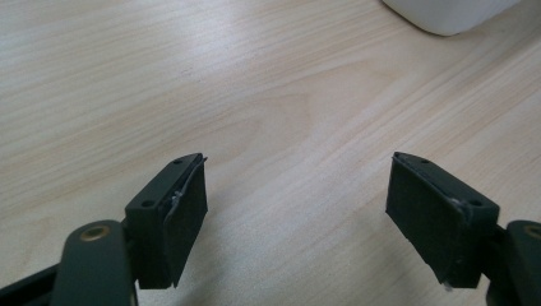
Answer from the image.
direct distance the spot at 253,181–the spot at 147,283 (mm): 62
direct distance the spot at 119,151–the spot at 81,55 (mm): 72
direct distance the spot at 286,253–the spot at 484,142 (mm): 115
